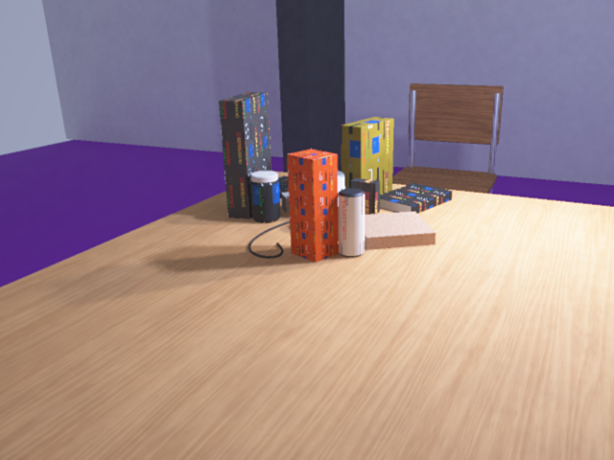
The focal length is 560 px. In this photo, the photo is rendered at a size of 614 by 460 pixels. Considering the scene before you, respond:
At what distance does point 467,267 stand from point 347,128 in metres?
0.507

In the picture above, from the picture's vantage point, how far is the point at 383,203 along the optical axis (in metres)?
1.442

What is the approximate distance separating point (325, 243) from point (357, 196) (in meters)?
0.116

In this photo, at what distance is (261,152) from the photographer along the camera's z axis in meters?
1.451

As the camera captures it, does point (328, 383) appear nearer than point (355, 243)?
Yes

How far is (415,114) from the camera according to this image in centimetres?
261.3

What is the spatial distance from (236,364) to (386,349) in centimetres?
21.5

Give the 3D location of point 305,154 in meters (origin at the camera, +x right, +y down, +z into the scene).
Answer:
(-0.002, -0.146, 1.098)

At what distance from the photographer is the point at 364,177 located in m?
1.432

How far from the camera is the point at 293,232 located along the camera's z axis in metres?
1.155

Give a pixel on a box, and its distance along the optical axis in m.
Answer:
[313, 204], 1.088 m

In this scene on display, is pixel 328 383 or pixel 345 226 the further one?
pixel 345 226

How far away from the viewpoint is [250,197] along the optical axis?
4.571 ft

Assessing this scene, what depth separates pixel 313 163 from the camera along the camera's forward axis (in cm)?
105.9

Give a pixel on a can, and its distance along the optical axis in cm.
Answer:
(351, 222), 111.7 cm

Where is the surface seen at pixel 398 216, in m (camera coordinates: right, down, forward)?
(0.213, -0.032, 1.299)

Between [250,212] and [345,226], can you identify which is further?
[250,212]

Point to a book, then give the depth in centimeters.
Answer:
[413,198], 143.4 centimeters

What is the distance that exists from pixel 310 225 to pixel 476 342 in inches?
16.39

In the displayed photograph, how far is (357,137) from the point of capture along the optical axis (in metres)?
1.394
